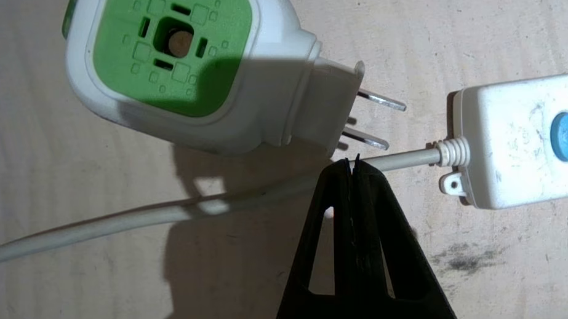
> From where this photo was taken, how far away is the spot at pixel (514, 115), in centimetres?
Around 15.6 centimetres.
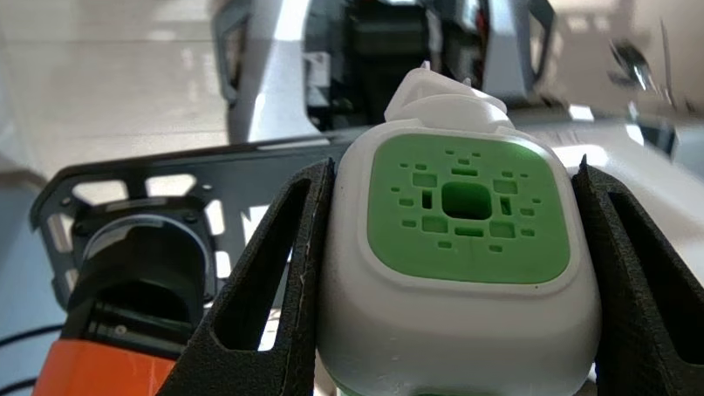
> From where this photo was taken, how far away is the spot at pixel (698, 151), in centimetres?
Around 50.4 centimetres.
